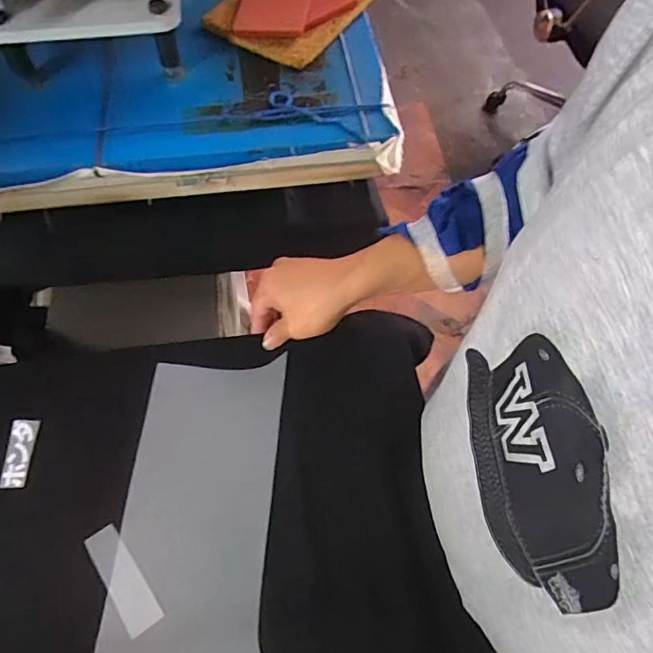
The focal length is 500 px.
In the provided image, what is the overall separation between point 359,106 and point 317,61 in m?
0.089

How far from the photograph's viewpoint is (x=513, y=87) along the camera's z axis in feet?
7.253

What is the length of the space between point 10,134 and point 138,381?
27.4 centimetres

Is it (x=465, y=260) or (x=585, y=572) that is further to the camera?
(x=465, y=260)

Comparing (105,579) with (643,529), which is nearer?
(643,529)

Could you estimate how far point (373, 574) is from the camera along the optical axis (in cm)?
44.3

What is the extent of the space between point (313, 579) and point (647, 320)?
35.7 centimetres

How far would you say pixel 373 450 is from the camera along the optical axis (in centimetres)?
48.8

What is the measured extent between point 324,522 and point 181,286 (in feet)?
1.231

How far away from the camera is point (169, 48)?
540 mm

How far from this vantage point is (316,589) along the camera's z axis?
1.427ft

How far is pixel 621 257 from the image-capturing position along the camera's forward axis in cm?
21.6

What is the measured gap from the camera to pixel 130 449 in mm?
464

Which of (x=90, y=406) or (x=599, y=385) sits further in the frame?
(x=90, y=406)

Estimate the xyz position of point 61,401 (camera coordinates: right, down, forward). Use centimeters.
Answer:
(-26.8, 7.7, 48.3)

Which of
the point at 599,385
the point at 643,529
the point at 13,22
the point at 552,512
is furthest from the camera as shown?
the point at 13,22

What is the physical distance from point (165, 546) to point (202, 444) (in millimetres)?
96

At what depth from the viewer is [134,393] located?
1.603 ft

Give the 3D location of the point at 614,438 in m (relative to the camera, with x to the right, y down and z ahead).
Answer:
(0.120, 0.048, 0.214)

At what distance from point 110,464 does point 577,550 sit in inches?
15.40

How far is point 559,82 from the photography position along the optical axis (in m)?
2.172

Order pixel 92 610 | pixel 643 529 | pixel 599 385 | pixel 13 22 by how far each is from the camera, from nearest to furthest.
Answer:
pixel 643 529, pixel 599 385, pixel 92 610, pixel 13 22

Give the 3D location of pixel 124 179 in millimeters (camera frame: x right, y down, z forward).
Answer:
(-203, -145, 490)
